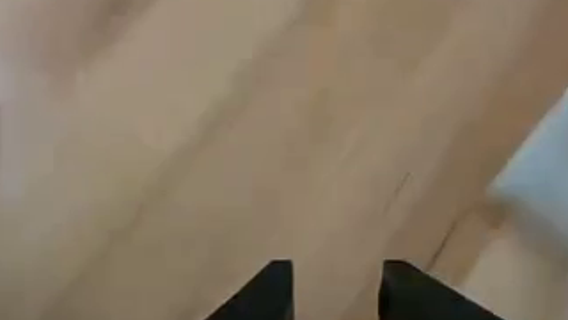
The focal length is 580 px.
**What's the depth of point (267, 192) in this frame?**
166 mm.

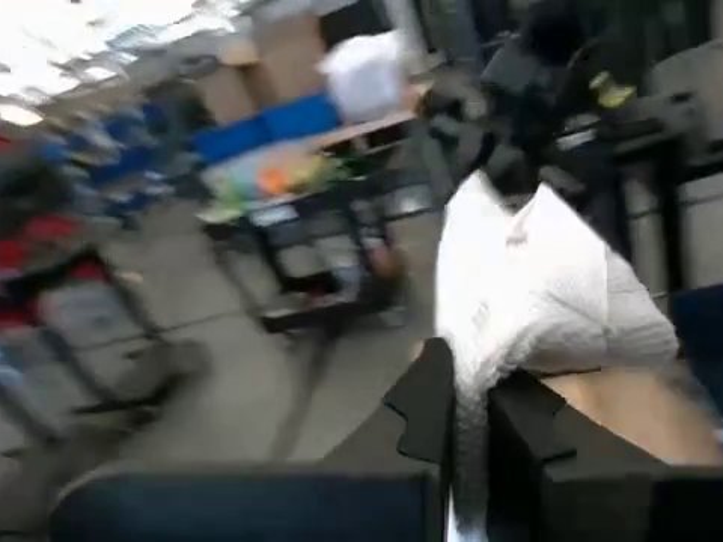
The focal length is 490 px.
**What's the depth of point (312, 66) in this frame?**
1988 mm.

